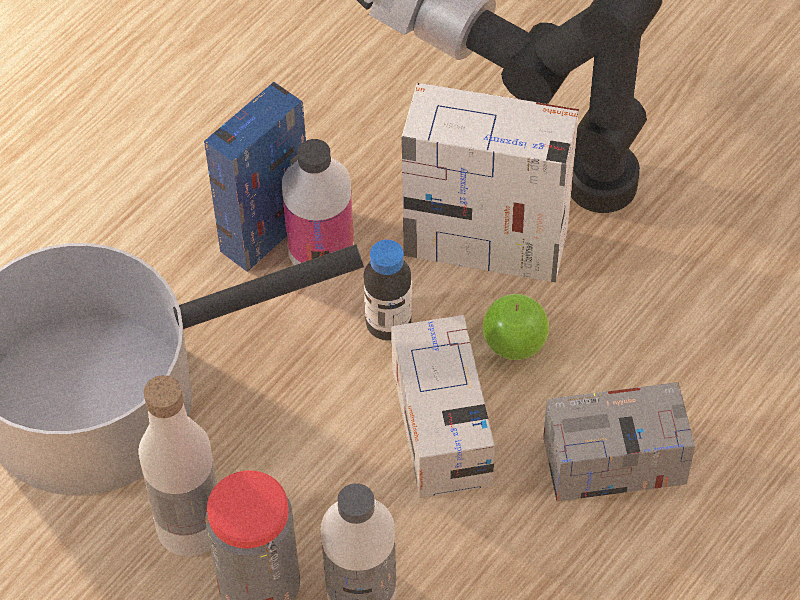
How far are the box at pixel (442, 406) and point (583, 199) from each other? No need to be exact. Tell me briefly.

Best guess: 31 centimeters.

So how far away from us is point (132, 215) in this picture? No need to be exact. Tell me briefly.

Estimated at 203 centimeters.

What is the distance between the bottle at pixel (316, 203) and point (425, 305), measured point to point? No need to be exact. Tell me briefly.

Straight line: 15 centimeters.

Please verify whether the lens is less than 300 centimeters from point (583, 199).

yes

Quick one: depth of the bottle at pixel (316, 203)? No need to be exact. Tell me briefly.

189 centimeters from the camera.

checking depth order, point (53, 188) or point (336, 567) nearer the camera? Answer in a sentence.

Point (336, 567) is nearer.

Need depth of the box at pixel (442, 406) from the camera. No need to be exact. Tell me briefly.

182 centimeters from the camera.

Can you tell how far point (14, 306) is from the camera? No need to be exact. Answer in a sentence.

It's 190 centimeters away.

